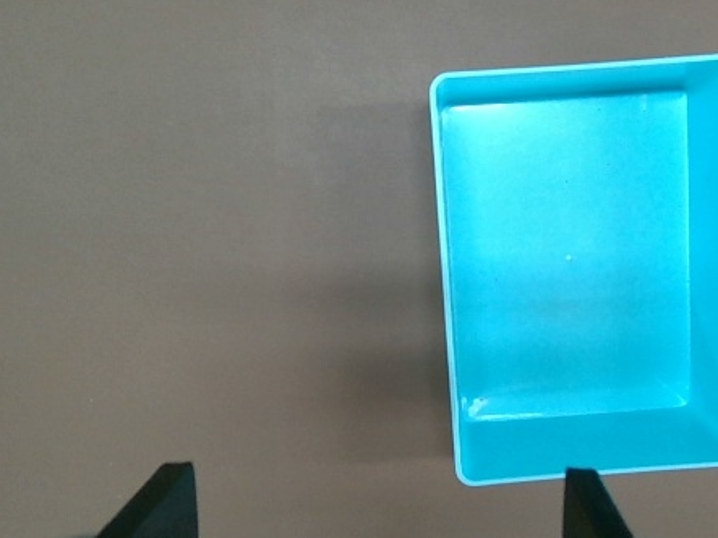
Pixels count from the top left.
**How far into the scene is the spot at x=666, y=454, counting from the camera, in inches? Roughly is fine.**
roughly 19 in

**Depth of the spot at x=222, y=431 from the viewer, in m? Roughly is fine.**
roughly 0.62 m

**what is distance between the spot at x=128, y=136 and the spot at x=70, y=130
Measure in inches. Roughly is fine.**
roughly 2 in

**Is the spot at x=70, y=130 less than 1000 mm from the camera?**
yep

